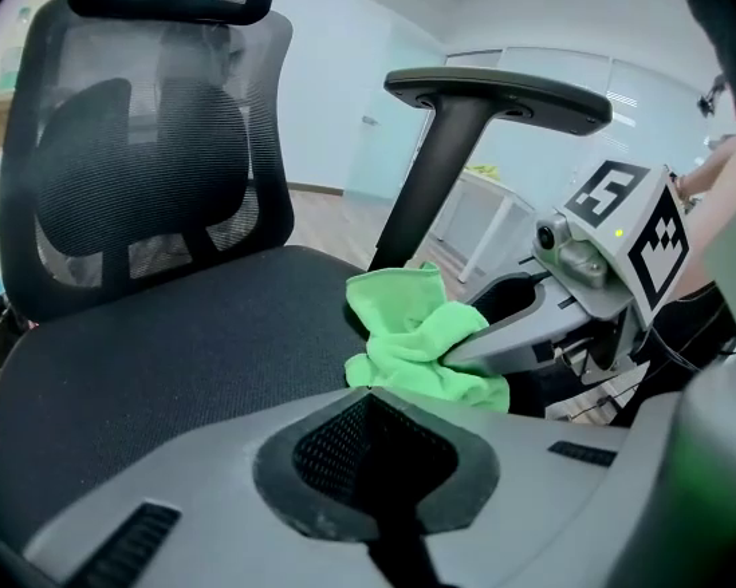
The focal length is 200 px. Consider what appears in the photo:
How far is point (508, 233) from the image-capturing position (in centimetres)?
181.3

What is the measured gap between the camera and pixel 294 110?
5.495 feet

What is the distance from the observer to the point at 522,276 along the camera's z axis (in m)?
0.140

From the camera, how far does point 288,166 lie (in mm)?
2117

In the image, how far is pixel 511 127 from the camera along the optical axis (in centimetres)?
164.4

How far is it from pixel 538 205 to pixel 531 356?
236.8cm

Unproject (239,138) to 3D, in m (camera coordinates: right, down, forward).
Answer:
(-0.206, -0.247, 0.242)

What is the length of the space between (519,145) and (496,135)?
37.0cm

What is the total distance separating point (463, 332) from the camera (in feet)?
0.430

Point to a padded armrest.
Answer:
[499,86]

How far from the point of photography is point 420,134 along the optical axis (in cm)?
221.5

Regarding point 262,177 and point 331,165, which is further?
point 331,165

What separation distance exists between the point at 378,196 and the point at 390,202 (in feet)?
0.665

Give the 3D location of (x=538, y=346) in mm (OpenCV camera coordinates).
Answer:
(101, 32, 97)

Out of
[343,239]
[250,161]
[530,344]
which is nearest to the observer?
[530,344]

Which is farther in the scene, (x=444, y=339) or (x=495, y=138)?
(x=495, y=138)

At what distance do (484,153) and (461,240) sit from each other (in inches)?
46.88

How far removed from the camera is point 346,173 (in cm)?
238.4
